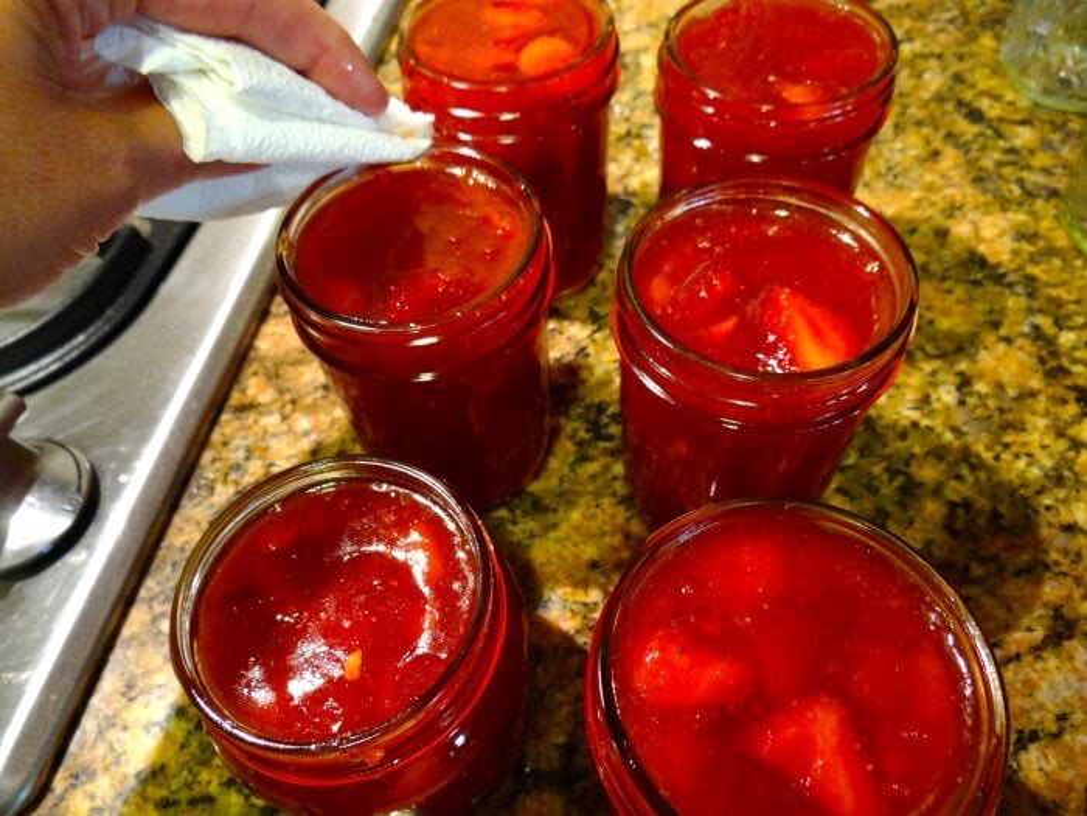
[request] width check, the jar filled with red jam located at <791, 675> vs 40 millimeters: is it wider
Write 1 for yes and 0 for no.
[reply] 1
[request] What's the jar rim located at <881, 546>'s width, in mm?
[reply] Around 75 millimeters
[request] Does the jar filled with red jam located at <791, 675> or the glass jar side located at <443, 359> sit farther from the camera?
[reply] The glass jar side
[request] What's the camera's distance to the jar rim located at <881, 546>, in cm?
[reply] Around 27.6 centimeters
